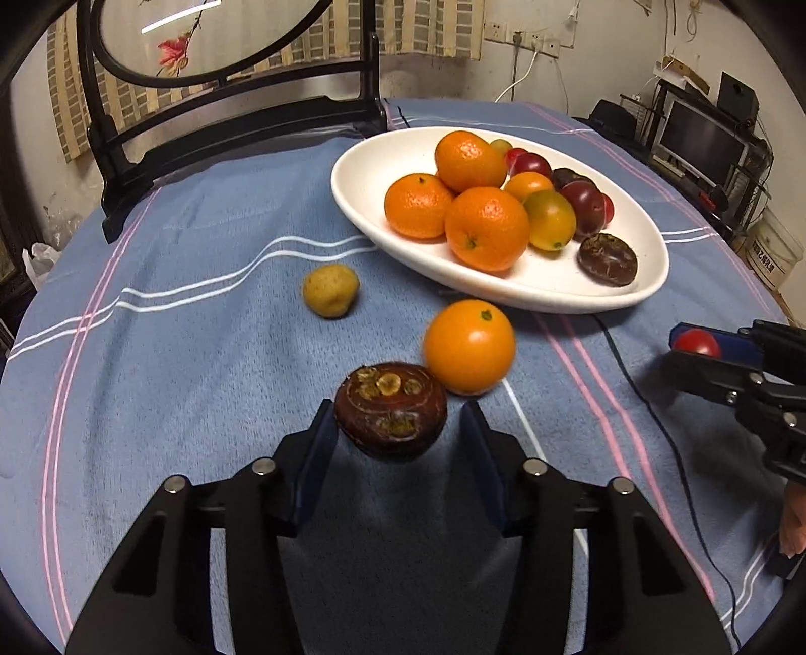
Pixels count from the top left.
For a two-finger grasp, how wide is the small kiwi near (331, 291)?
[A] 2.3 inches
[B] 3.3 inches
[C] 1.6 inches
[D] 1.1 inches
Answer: [D]
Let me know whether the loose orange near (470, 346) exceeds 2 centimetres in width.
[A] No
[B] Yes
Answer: [B]
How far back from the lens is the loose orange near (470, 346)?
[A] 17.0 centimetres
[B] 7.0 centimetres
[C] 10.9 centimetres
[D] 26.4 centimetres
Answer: [C]
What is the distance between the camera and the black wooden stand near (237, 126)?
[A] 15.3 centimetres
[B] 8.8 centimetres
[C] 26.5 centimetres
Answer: [C]
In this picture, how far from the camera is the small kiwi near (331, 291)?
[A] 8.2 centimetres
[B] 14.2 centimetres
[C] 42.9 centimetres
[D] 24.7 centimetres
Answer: [B]
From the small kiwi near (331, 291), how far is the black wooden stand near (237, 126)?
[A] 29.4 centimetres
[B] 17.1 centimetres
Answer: [A]
